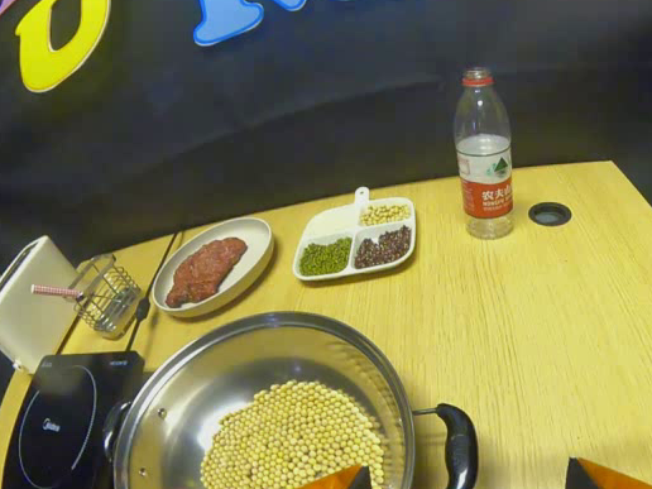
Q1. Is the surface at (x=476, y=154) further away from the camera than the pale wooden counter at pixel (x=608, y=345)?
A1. yes

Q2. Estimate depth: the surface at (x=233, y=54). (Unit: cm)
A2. 52.9

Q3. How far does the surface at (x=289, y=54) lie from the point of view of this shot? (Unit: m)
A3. 0.520

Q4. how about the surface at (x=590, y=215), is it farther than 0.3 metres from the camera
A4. yes

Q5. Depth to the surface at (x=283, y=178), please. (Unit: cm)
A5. 66.2

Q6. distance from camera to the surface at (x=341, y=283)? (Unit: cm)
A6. 48.0

